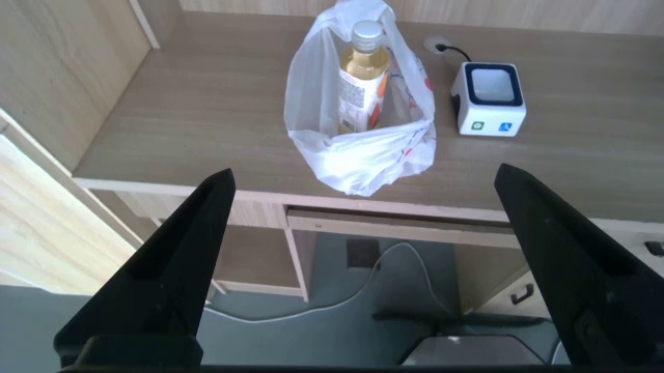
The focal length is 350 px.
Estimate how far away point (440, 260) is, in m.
1.145
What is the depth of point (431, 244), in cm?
118.0
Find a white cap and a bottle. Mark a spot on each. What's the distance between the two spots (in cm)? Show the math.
White cap: pixel (367, 30), depth ≈ 42.0 cm
Bottle: pixel (365, 57), depth ≈ 43.6 cm
Offset across the image ≈ 2.7 cm
Depth offset = 43.6 − 42.0 = 1.6 cm
Total distance = √(offset across the image² + depth offset²) = √(2.7² + 1.6²) = 3.1 cm
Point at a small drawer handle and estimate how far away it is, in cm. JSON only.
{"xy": [517, 299], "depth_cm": 79.6}
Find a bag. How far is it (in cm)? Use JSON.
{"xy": [358, 162], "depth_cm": 43.8}
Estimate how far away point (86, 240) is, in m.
0.671
